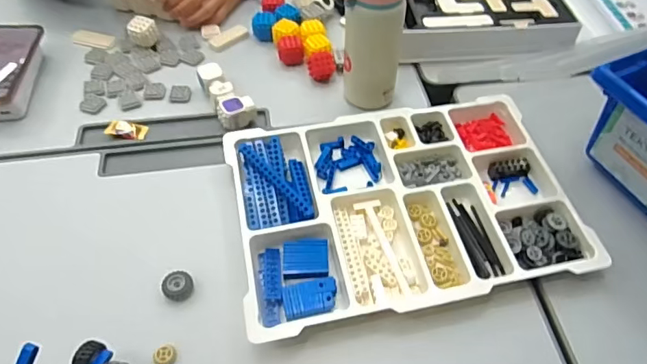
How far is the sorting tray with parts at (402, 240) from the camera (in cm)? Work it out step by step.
Opposite edges: (243, 318), (603, 245)
Actual size ≈ 42.5 cm
Size in pixels = √((603 − 243)² + (318 − 245)²) = 367 px
Focal length ≈ 490 px
Distance = focal length × actual size ÷ size in pixels = 490 × 42.5 ÷ 367 = 56.7 cm
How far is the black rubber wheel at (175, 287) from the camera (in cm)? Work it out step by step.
Opposite edges: (160, 285), (193, 285)
Actual size ≈ 3.4 cm
Size in pixels = 193 − 160 = 33 px
Distance = focal length × actual size ÷ size in pixels = 490 × 3.4 ÷ 33 = 50.5 cm
